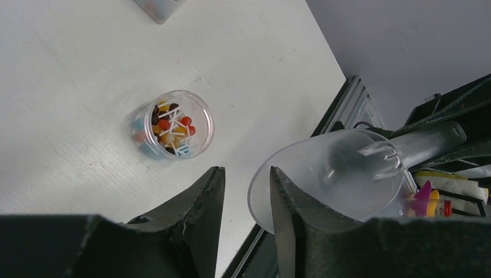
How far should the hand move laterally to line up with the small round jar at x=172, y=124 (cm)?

left 9.9

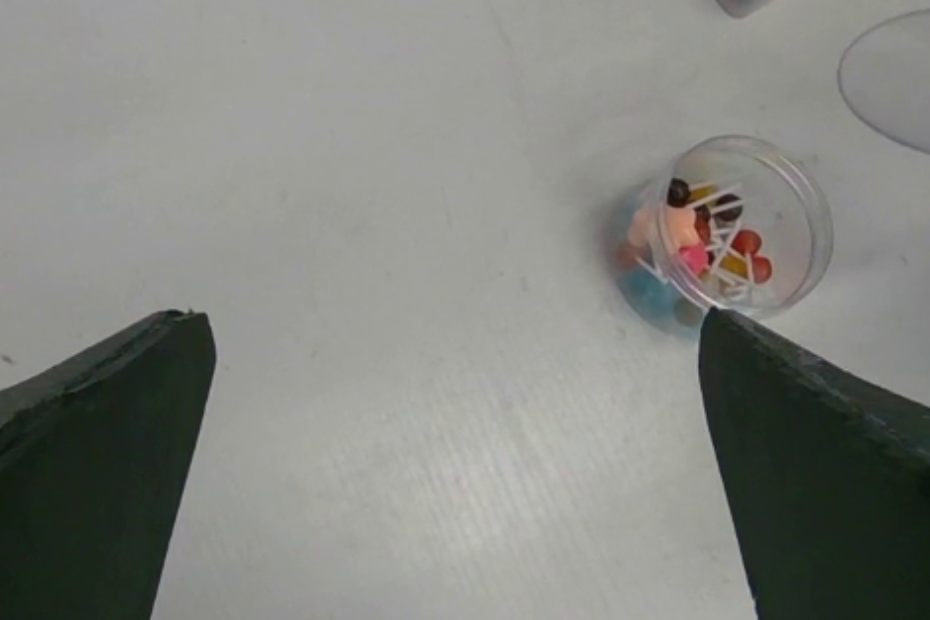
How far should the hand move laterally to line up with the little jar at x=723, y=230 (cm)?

right 12.6

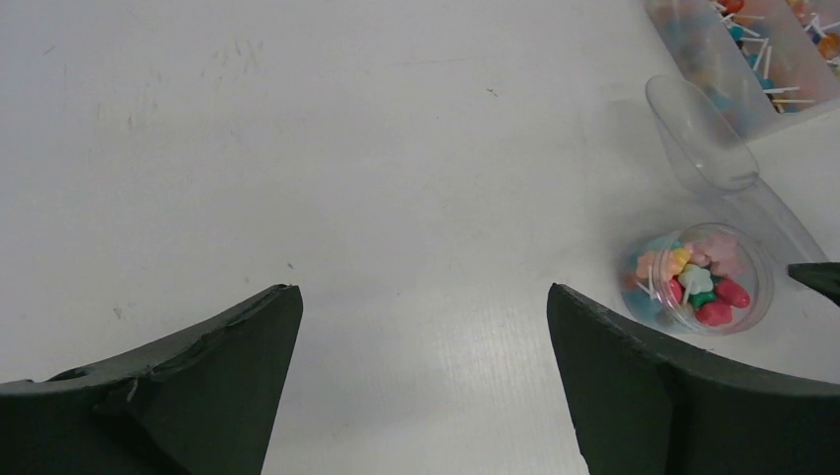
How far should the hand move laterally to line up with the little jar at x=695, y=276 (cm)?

right 20.4

